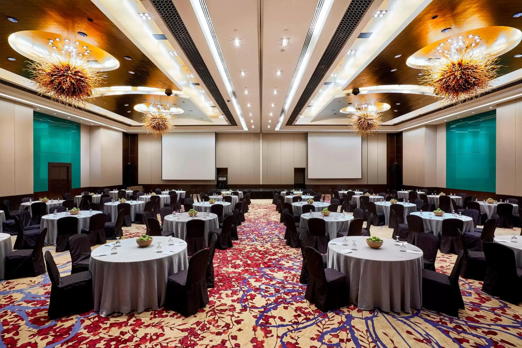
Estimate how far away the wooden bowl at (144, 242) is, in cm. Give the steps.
Edge pixels: (135, 241), (152, 240)
Physical size ~ 26.3 cm
Size in pixels = sqrt((152 - 135)**2 + (241 - 240)**2) = 17 px
Focal length ~ 260 px
Depth = focal length * physical size / size in pixels = 260 * 26.3 / 17 = 402.2 cm
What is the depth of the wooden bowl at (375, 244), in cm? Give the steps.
Edge pixels: (366, 241), (383, 243)
Physical size ~ 26.5 cm
Size in pixels = sqrt((383 - 366)**2 + (243 - 241)**2) = 17 px
Depth = focal length * physical size / size in pixels = 260 * 26.5 / 17 = 405.3 cm
